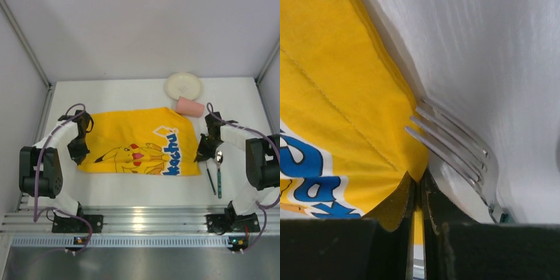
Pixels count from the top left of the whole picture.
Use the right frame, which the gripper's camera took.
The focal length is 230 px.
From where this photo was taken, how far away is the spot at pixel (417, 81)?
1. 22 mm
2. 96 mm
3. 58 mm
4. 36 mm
2
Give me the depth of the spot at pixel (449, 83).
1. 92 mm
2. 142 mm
1
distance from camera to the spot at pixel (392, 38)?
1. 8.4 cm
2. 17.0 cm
1
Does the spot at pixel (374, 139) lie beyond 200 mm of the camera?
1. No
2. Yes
1
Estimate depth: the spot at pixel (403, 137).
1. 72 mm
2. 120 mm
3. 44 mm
2
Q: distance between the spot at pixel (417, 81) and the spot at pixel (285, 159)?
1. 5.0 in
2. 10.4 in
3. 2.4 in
1
